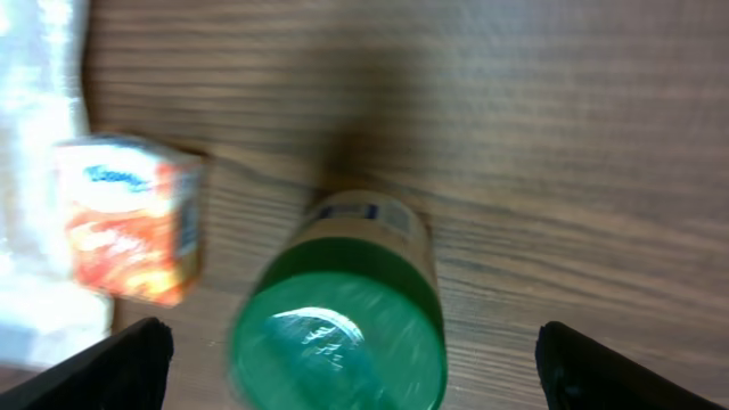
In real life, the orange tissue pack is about 0.077 m long.
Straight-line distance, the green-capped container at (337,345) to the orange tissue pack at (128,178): 0.117 m.
